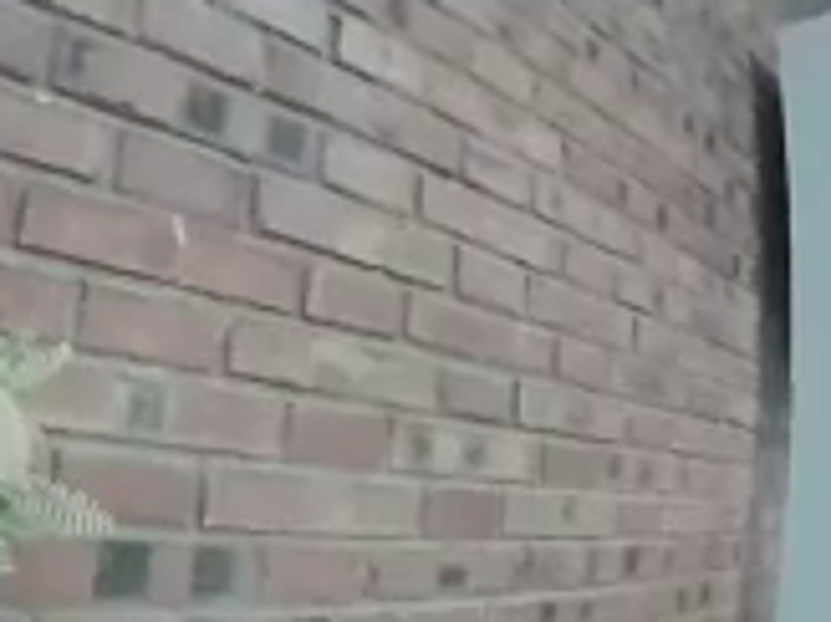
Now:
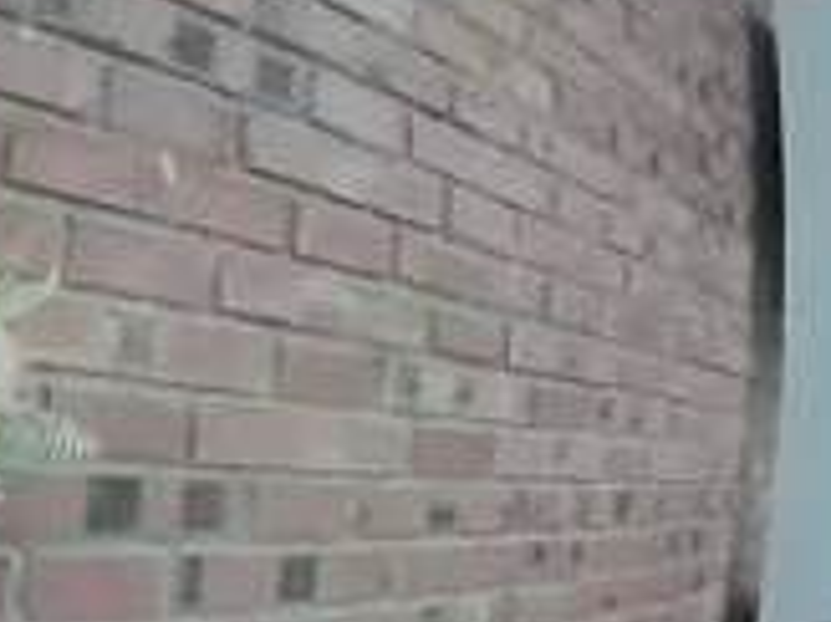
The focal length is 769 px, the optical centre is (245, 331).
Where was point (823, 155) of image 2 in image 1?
[829, 205]
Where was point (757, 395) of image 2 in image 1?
[765, 447]
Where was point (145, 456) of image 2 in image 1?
[155, 520]
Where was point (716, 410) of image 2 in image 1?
[725, 463]
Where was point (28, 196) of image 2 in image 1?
[40, 259]
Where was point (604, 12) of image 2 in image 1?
[611, 68]
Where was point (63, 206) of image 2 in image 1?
[76, 270]
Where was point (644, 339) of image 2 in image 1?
[653, 394]
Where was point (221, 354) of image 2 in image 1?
[231, 417]
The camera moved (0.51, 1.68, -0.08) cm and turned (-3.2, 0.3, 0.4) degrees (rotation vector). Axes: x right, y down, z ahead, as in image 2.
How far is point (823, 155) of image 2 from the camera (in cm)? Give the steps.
In image 1: (829, 205)
Lens distortion: too large to triangulate
Depth by eye: about 113.9 cm
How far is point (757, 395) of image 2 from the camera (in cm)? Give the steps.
In image 1: (765, 447)
Lens distortion: too large to triangulate
Depth by eye: about 126.3 cm
